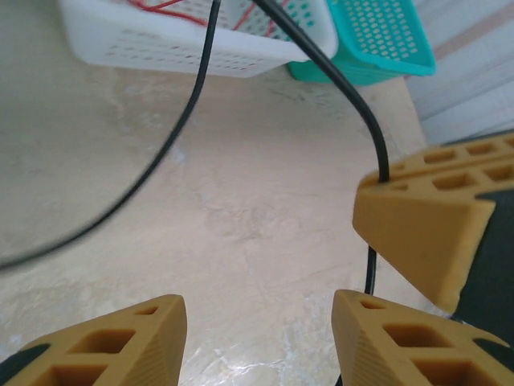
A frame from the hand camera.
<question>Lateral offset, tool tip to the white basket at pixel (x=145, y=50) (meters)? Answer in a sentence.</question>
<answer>The left-right offset of the white basket with respect to the end effector is 0.087 m left.</answer>
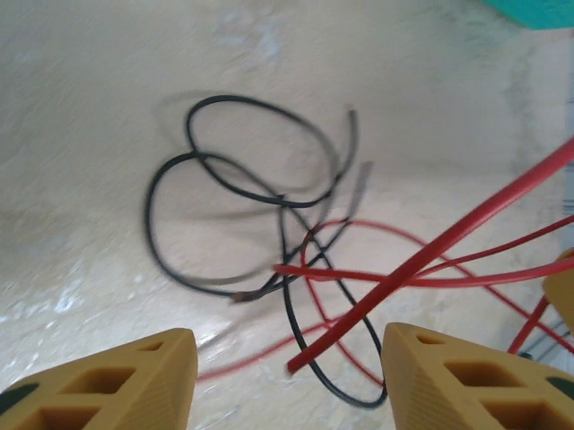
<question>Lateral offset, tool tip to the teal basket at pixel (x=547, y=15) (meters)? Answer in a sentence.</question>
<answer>The left-right offset of the teal basket with respect to the end effector is 0.268 m right.</answer>
